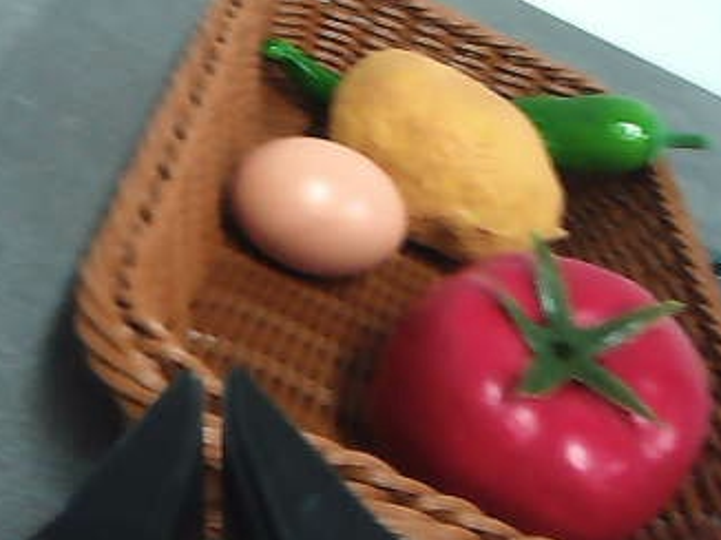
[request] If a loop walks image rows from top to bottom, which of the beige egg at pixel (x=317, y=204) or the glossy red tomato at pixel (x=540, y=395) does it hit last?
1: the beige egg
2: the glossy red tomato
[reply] 2: the glossy red tomato
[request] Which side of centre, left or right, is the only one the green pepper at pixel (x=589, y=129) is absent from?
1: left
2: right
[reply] 1: left
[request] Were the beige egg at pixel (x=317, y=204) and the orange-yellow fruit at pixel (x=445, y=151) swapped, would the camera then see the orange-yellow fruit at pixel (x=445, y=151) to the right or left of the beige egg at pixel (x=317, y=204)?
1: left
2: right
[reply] 1: left
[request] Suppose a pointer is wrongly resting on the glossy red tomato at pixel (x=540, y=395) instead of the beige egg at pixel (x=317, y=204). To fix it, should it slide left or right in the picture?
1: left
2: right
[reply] 1: left
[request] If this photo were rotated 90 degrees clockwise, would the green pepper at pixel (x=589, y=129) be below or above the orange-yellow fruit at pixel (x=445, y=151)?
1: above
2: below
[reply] 2: below
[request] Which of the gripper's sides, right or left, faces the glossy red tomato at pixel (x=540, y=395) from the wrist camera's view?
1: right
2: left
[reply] 1: right
